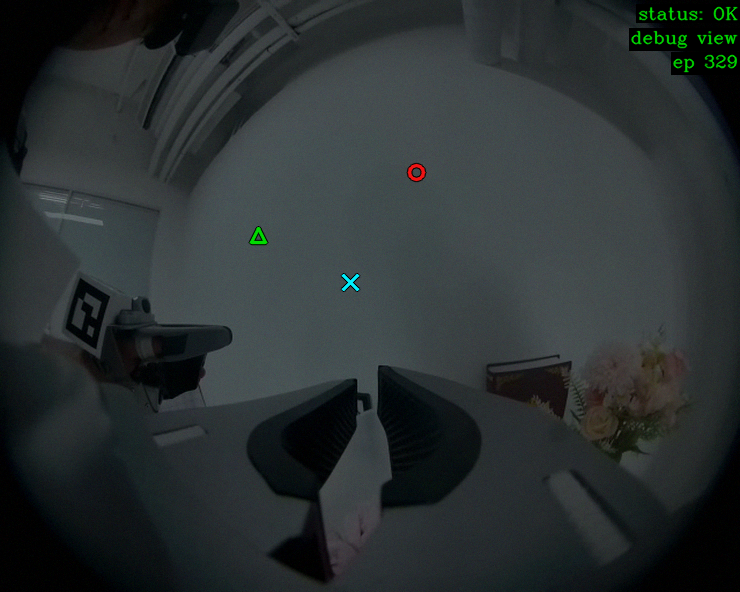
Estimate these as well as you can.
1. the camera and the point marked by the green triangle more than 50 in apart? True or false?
false
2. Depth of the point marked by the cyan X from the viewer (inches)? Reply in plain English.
It's 16.8 in away.
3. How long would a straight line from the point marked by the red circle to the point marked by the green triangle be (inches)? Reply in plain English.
Close to 23.4 in.
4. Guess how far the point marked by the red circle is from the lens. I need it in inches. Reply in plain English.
14.2 in or so.
